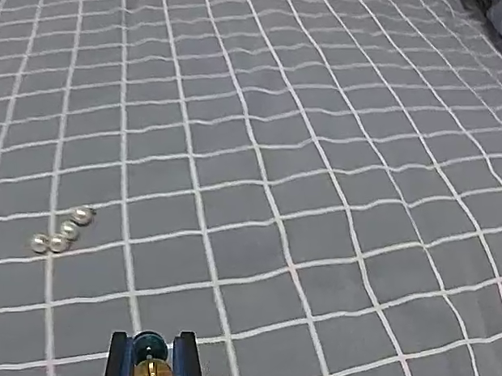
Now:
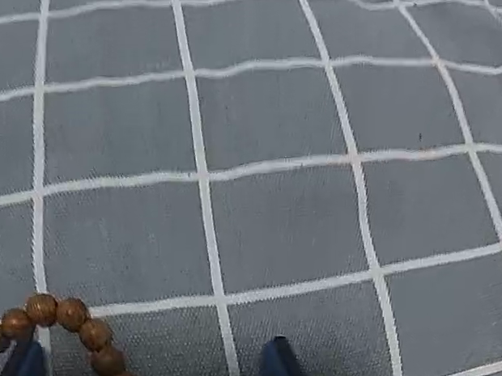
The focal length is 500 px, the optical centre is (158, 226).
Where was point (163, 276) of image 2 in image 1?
out of view
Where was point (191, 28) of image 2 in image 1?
[240, 361]
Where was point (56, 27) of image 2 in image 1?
hidden
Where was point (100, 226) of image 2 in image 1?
out of view
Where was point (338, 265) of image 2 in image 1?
out of view
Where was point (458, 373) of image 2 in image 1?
out of view
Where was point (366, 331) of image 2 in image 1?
out of view
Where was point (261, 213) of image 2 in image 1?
out of view
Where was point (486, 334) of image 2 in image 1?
out of view
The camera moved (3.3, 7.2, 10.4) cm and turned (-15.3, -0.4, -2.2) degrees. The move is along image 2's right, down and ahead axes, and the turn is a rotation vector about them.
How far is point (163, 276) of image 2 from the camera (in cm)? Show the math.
Match in image 1: out of view, so can't triangulate
Estimated depth: about 13.4 cm
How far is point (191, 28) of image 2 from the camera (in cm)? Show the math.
Match in image 1: (240, 361)
Lens distortion: too large to triangulate
Estimated depth: about 16.5 cm
